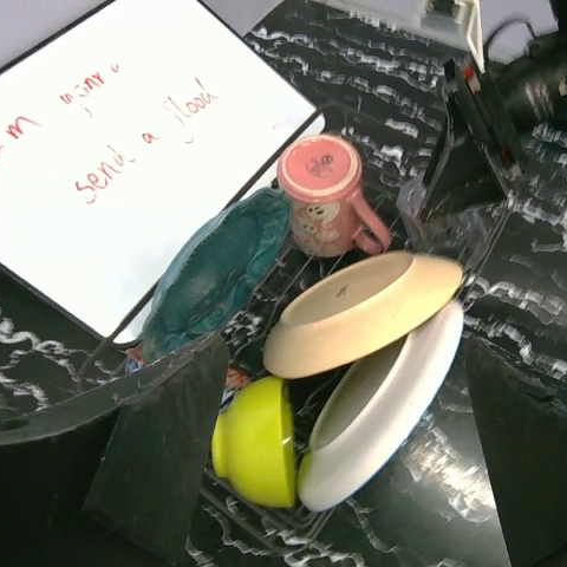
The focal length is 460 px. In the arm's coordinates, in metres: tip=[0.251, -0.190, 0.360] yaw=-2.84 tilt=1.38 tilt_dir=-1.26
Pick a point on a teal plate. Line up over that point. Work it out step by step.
Teal plate: pixel (207, 284)
Spot straight below the gripper: (362, 447)
Offset right in the image ≈ -0.151 m
Offset up in the image ≈ 0.164 m
Image right, in the arm's axes = (cos(yaw), sin(yaw)) = (cos(-2.84), sin(-2.84)) = (-0.955, -0.297)
Image up, in the arm's axes = (-sin(yaw), cos(yaw)) = (0.297, -0.955)
Move = offset right × image right + offset up × image up = -0.151 × (-0.955, -0.297) + 0.164 × (0.297, -0.955) = (0.193, -0.112) m
Goal = tip + move = (0.251, -0.190) + (0.193, -0.112) = (0.444, -0.302) m
Distance to move = √(0.193² + (-0.112)²) = 0.223 m
Lined up to begin with (within 0.02 m)? 0.223 ≥ 0.02, so no
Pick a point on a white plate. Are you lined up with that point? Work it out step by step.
White plate: pixel (383, 395)
Spot straight below the gripper: (362, 447)
Offset right in the image ≈ 0.014 m
Offset up in the image ≈ 0.034 m
Image right, in the arm's axes = (cos(yaw), sin(yaw)) = (cos(-2.84), sin(-2.84)) = (-0.955, -0.297)
Image up, in the arm's axes = (-sin(yaw), cos(yaw)) = (0.297, -0.955)
Move = offset right × image right + offset up × image up = 0.014 × (-0.955, -0.297) + 0.034 × (0.297, -0.955) = (-0.003, -0.037) m
Goal = tip + move = (0.251, -0.190) + (-0.003, -0.037) = (0.248, -0.227) m
Distance to move = √((-0.003)² + (-0.037)²) = 0.037 m
Lined up (within 0.02 m)? 0.037 ≥ 0.02, so no
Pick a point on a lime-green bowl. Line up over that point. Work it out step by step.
Lime-green bowl: pixel (252, 440)
Spot straight below the gripper: (362, 447)
Offset right in the image ≈ -0.086 m
Offset up in the image ≈ 0.015 m
Image right, in the arm's axes = (cos(yaw), sin(yaw)) = (cos(-2.84), sin(-2.84)) = (-0.955, -0.297)
Image up, in the arm's axes = (-sin(yaw), cos(yaw)) = (0.297, -0.955)
Move = offset right × image right + offset up × image up = -0.086 × (-0.955, -0.297) + 0.015 × (0.297, -0.955) = (0.087, 0.011) m
Goal = tip + move = (0.251, -0.190) + (0.087, 0.011) = (0.338, -0.179) m
Distance to move = √(0.087² + 0.011²) = 0.088 m
Lined up to begin with (within 0.02 m)? 0.088 ≥ 0.02, so no
